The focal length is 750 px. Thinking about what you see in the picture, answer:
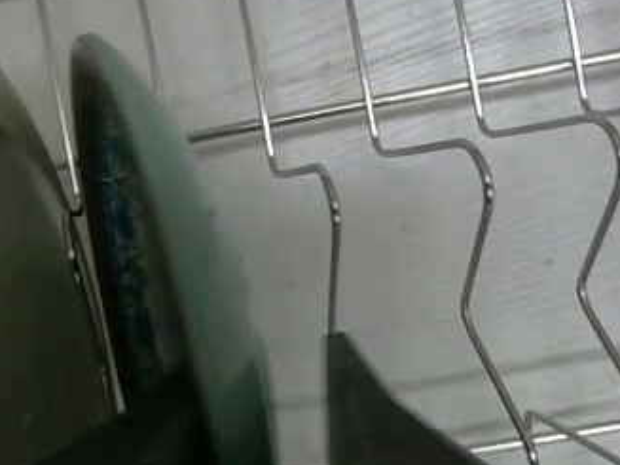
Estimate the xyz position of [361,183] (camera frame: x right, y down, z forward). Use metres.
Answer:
(0.017, -0.016, 0.244)

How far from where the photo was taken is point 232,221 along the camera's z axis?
24.8 cm

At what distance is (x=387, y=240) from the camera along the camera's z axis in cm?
24.5

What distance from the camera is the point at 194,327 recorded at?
117mm

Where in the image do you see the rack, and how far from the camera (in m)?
(476,131), 0.241 m

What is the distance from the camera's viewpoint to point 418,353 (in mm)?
249

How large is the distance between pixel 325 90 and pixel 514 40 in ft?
0.202

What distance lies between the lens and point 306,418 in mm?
253

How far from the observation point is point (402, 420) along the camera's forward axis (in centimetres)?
9.7

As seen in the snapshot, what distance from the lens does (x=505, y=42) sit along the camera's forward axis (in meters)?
0.238

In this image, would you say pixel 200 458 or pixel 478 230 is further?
pixel 478 230

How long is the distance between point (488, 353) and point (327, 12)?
12.2cm

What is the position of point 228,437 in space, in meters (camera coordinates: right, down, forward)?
(-0.013, 0.032, 0.114)

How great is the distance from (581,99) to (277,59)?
0.318 ft

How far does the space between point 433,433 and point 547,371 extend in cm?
16.8

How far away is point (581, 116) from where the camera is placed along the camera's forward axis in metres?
0.238

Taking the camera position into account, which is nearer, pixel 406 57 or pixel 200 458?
pixel 200 458

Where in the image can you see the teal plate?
(148,266)

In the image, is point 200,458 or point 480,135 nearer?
point 200,458
